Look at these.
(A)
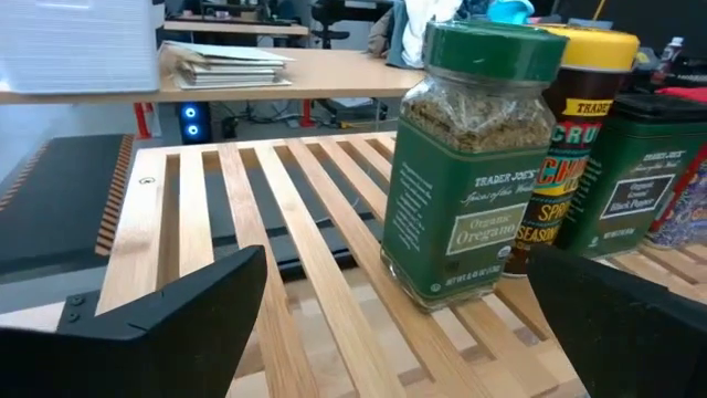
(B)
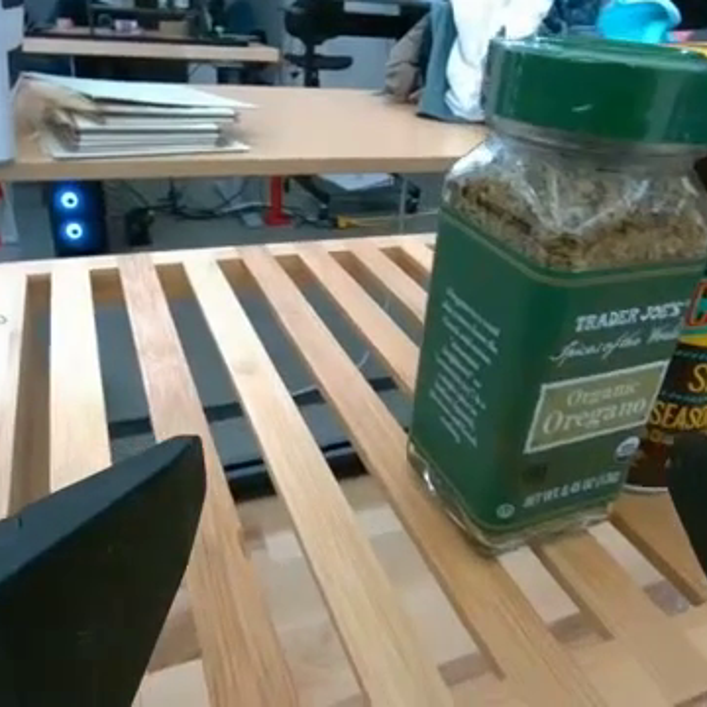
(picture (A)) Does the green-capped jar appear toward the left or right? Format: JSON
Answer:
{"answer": "right"}
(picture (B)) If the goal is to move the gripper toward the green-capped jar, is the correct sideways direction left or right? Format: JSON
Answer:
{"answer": "right"}
